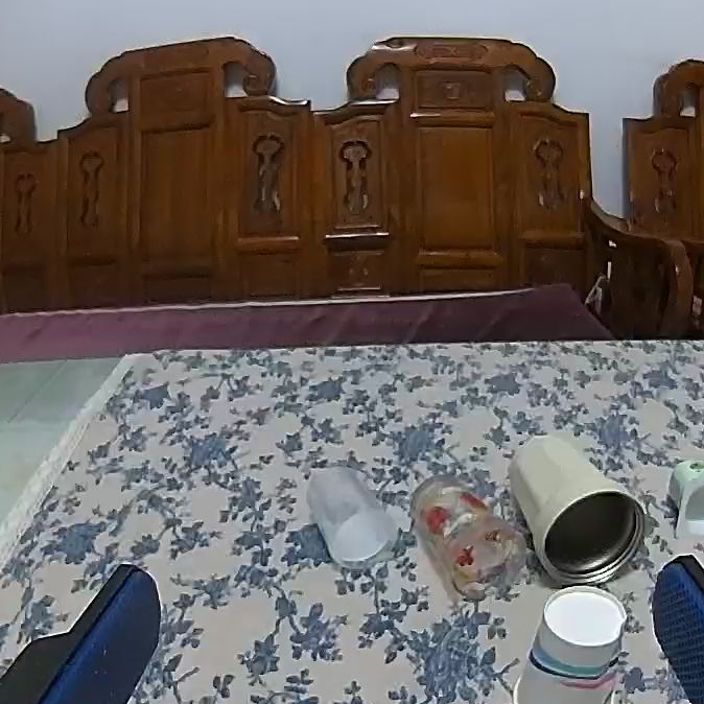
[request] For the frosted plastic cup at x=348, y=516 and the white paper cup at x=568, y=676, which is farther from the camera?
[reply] the frosted plastic cup
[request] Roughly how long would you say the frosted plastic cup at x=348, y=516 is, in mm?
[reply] 95 mm
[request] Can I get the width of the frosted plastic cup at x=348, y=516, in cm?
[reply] 5.7 cm
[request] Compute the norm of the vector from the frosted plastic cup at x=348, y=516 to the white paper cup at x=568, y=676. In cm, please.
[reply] 24.7 cm
